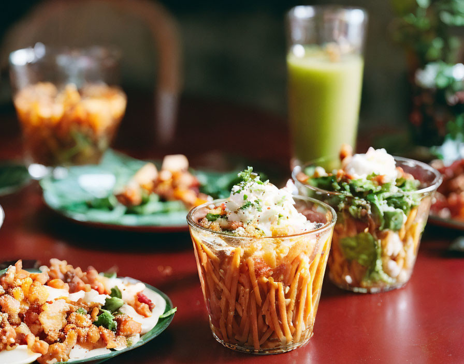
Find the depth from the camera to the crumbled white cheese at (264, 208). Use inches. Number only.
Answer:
20.9
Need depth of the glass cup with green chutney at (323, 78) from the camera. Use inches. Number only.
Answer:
32.0
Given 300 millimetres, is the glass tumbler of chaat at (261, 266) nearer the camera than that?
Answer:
No.
